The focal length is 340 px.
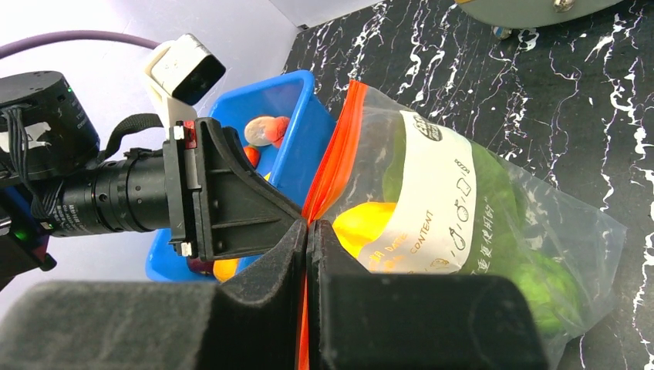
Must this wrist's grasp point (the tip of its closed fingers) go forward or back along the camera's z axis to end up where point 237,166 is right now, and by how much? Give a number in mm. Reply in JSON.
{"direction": "forward", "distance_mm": 83}

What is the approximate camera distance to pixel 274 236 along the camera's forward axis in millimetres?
240

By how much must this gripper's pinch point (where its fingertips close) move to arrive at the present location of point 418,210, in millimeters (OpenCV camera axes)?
(53, -6, 16)

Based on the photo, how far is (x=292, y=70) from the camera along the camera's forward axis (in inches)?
31.92

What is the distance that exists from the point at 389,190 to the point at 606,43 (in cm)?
39.2

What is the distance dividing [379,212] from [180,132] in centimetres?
14.7

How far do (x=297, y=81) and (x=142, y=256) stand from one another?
0.474 m

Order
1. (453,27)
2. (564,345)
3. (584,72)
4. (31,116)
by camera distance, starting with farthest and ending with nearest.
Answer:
(453,27) → (584,72) → (564,345) → (31,116)

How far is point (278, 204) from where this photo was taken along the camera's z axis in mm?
237

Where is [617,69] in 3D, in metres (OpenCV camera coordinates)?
(0.314, -0.129, 0.358)

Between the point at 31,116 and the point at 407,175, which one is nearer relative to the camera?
the point at 407,175

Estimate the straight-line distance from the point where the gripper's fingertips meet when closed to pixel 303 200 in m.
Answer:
0.383

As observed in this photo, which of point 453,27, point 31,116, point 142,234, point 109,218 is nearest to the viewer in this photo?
point 31,116

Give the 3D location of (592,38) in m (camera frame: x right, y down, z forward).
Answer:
(0.311, -0.176, 0.388)

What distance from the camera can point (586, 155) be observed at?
0.345m

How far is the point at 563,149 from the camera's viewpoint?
1.184ft

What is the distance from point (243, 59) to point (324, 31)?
0.204m

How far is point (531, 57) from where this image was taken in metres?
0.427

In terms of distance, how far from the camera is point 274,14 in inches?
33.37

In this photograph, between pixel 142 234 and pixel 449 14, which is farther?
pixel 142 234

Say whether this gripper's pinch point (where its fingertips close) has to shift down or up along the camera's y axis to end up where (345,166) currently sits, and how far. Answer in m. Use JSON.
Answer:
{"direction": "up", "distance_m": 0.027}

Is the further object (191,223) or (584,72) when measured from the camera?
(584,72)

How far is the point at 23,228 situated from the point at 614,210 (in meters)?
0.484

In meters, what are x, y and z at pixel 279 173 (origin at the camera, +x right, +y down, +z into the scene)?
(-0.067, -0.022, 0.470)

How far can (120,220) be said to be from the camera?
0.238m

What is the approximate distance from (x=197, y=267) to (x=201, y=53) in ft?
1.526

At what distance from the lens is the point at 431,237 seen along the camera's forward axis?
16.4 cm
